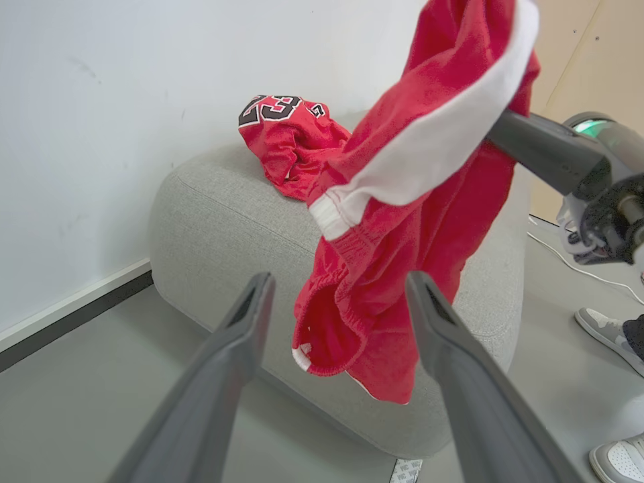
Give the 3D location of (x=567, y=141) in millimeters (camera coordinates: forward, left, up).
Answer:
(161, -124, 51)

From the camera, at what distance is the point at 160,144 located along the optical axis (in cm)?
60.8

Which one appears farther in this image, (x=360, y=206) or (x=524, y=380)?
(x=524, y=380)

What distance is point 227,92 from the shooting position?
0.691 metres

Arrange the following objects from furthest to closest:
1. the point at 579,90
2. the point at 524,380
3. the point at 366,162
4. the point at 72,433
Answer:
the point at 579,90 > the point at 524,380 > the point at 72,433 > the point at 366,162

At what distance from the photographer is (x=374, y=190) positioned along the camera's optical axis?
13.1 cm

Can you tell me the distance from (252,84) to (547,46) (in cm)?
131.4

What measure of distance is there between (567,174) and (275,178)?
35.9 cm

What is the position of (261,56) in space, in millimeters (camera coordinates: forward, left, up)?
(722, 130, 401)

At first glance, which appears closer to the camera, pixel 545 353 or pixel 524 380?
pixel 524 380

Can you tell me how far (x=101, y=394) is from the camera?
52.3 cm

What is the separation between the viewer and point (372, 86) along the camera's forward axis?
51.29 inches

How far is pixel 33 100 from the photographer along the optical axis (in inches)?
16.35

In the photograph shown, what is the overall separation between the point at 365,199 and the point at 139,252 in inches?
26.19

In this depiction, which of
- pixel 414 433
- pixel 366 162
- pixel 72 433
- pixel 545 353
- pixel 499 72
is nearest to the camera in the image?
pixel 499 72

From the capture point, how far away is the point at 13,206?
44.4 cm

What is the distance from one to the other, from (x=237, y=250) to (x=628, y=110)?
67.00 inches

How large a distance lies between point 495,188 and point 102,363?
0.662 m

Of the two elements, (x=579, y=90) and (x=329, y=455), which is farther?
(x=579, y=90)

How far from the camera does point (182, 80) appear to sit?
0.588 metres

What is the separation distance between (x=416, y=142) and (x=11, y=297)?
2.100ft

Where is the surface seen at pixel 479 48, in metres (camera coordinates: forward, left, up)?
(0.108, -0.053, 0.064)

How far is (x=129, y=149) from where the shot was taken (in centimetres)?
56.0
